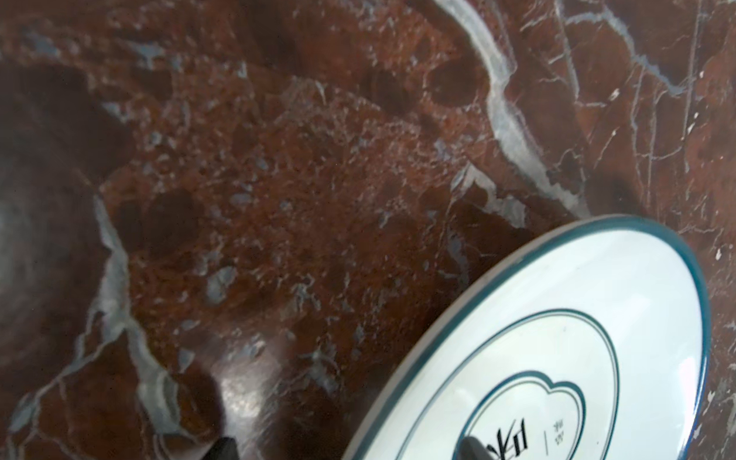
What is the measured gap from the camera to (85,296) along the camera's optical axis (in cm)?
7.6

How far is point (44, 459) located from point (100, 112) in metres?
0.07

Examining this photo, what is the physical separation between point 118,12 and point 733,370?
38.2 centimetres

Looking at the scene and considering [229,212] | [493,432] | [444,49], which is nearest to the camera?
[229,212]

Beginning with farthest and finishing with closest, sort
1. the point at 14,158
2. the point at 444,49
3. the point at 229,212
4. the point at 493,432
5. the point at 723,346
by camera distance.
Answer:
the point at 723,346 > the point at 493,432 > the point at 444,49 > the point at 229,212 > the point at 14,158

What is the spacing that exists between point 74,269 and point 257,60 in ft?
0.18

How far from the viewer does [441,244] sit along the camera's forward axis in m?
0.12

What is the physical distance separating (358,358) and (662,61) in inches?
6.13

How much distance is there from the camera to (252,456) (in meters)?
0.10

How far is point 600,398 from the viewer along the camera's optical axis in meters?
0.17

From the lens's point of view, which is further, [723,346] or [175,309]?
[723,346]

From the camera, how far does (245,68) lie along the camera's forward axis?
0.272ft

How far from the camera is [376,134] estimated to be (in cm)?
10.2

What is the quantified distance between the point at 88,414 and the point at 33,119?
0.06m

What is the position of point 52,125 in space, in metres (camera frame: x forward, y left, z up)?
(0.068, 0.057, 0.018)

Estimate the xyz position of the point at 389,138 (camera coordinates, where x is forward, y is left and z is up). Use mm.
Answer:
(105, -5, 23)

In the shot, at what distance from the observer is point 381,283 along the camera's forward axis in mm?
114

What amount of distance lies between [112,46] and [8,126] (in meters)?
0.02

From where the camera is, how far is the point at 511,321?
130 mm

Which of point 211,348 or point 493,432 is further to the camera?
point 493,432

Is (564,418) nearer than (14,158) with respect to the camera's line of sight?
No

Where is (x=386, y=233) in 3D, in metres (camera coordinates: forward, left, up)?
(0.111, -0.005, -0.001)

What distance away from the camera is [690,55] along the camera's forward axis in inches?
6.54
